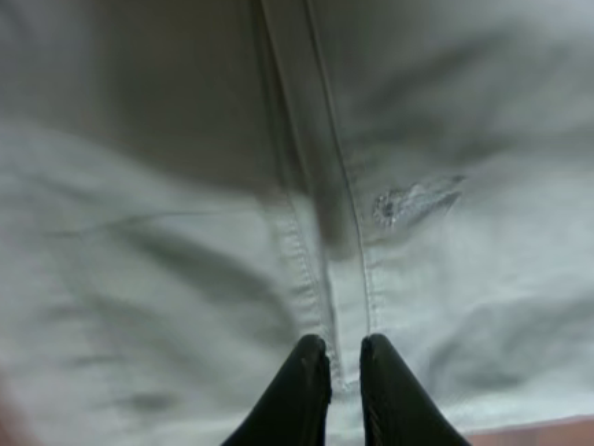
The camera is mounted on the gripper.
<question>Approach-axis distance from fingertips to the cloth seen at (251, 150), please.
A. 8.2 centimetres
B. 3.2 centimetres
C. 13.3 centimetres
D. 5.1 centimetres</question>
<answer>D</answer>
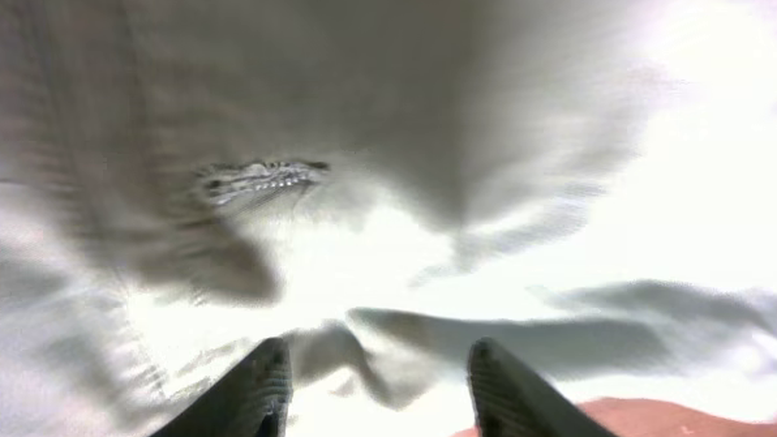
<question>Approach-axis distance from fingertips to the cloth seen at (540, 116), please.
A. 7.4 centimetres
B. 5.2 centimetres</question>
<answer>B</answer>
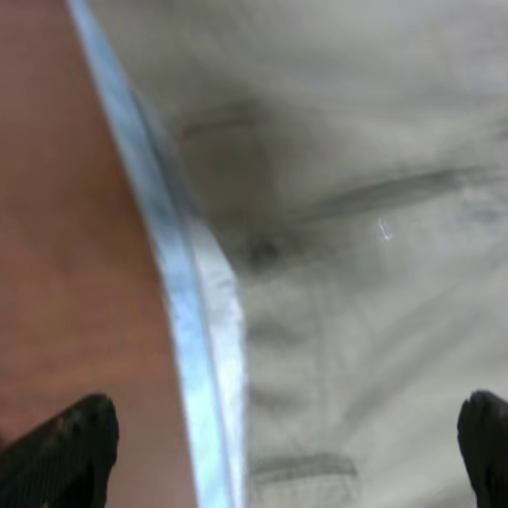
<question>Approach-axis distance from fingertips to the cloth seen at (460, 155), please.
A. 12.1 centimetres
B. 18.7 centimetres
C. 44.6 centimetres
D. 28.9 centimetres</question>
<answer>B</answer>
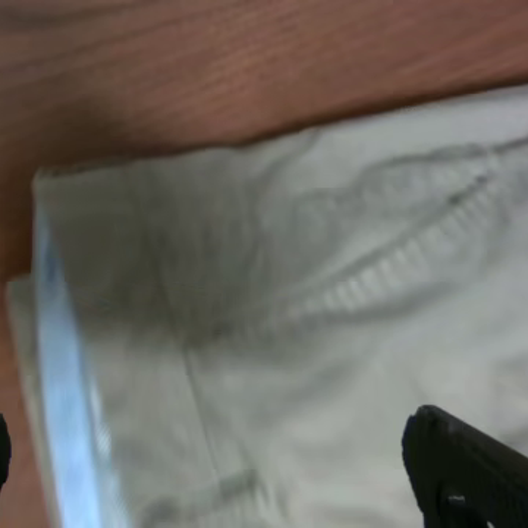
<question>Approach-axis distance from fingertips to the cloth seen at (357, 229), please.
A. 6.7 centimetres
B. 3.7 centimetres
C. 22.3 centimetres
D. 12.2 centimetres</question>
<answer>D</answer>
